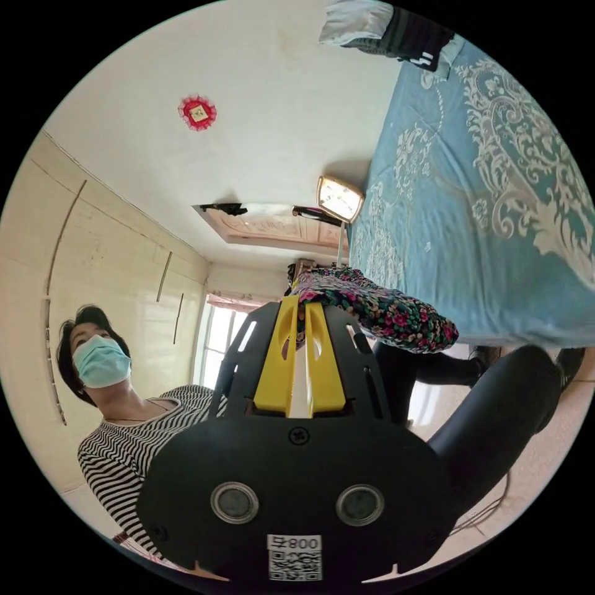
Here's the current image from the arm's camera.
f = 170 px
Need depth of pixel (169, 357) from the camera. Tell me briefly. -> Relative to the camera, pixel (169, 357) sits at a depth of 2900 mm.
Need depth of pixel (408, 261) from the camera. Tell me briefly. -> Relative to the camera, pixel (408, 261) sits at a depth of 467 mm.
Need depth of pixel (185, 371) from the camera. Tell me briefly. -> Relative to the camera, pixel (185, 371) sits at a depth of 3368 mm.
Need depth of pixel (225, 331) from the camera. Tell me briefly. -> Relative to the camera, pixel (225, 331) sits at a depth of 3832 mm.
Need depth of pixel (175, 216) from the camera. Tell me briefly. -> Relative to the camera, pixel (175, 216) sits at a depth of 1912 mm.
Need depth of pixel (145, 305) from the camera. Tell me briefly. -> Relative to the camera, pixel (145, 305) sits at a depth of 2228 mm.
